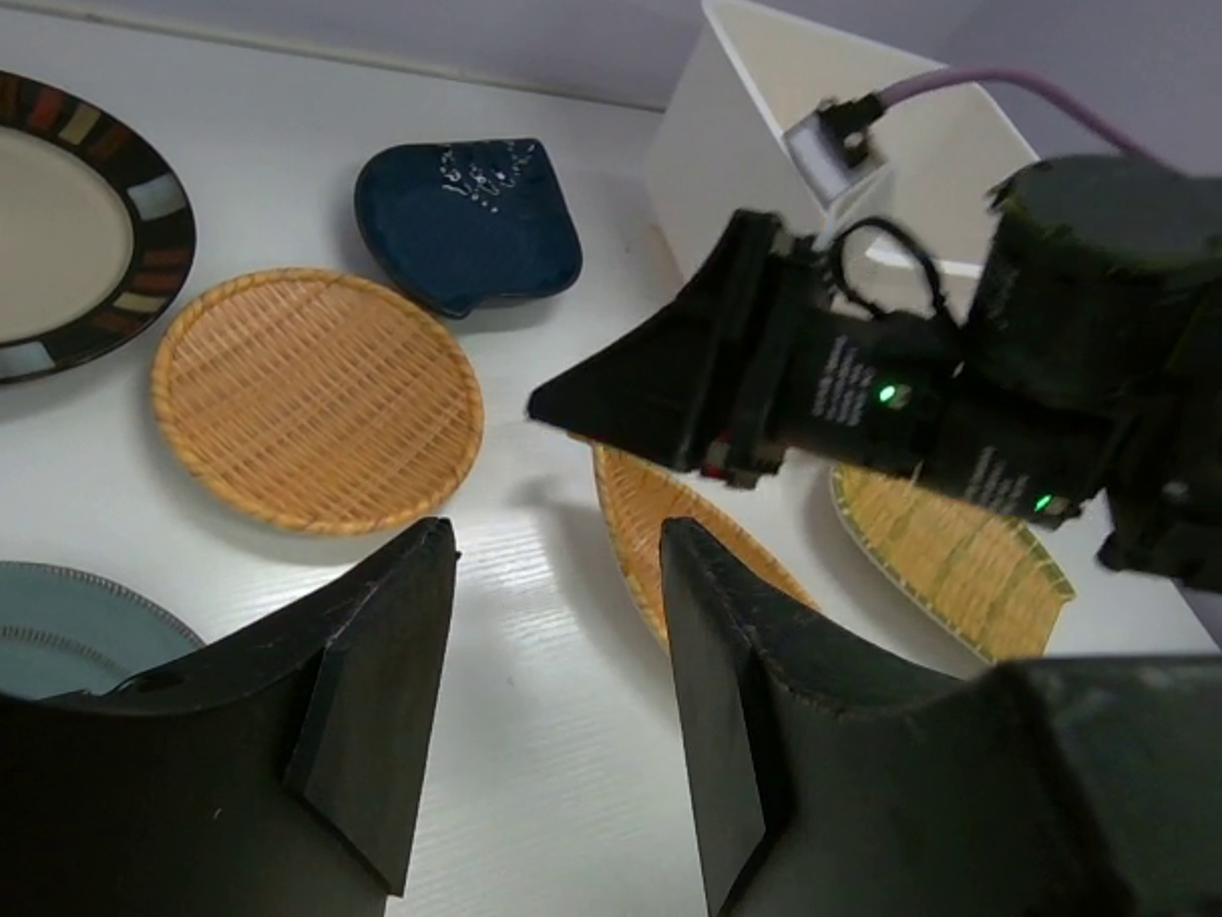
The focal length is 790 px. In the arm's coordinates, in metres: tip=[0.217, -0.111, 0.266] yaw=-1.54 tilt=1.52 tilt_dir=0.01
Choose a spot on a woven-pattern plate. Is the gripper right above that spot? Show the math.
Woven-pattern plate: at (318, 403)
Spot straight below the gripper: (333, 801)
Gap right in the picture: about -0.045 m
Gap up in the picture: about 0.202 m
Picture right, in the arm's axes = (cos(yaw), sin(yaw)) = (cos(-1.54), sin(-1.54)) = (0.031, -1.000)
Picture up, in the arm's axes = (-sin(yaw), cos(yaw)) = (1.000, 0.031)
Move = gap right * picture right + gap up * picture up = -0.045 * (0.031, -1.000) + 0.202 * (1.000, 0.031) = (0.201, 0.051) m
Goal = tip + move = (0.217, -0.111) + (0.201, 0.051) = (0.418, -0.060) m
Distance to move = sqrt(0.201^2 + 0.051^2) = 0.207 m
Lined up (within 0.02 m)? 0.207 >= 0.02, so no
